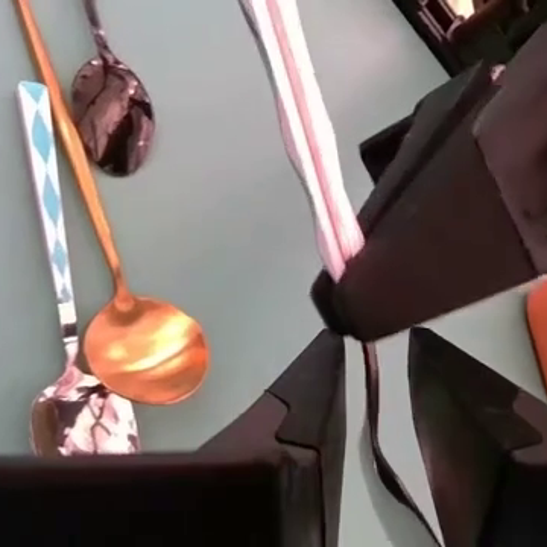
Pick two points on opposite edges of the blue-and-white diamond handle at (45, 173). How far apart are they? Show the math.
True size: about 11.2 cm
Endpoints: (30, 83), (73, 338)
Size in pixels = sqrt((73 - 30)^2 + (338 - 83)^2) = 259 px
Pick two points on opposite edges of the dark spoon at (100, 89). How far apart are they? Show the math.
True size: about 3.4 cm
Endpoints: (71, 101), (136, 76)
Size in pixels = sqrt((136 - 71)^2 + (101 - 76)^2) = 70 px
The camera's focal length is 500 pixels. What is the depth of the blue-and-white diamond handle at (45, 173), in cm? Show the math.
Distance = focal length * true size / size in pixels = 500 * 11.2 / 259 = 21.6 cm
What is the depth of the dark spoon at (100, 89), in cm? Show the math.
Distance = focal length * true size / size in pixels = 500 * 3.4 / 70 = 24.3 cm
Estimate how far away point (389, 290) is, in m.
0.092
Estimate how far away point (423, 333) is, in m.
0.102
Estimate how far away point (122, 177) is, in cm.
23.7
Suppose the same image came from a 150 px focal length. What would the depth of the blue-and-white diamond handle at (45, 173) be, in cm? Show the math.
Distance = focal length * true size / size in pixels = 150 * 11.2 / 259 = 6.5 cm
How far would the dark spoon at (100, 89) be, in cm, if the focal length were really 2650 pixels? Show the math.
Distance = focal length * true size / size in pixels = 2650 * 3.4 / 70 = 128.7 cm
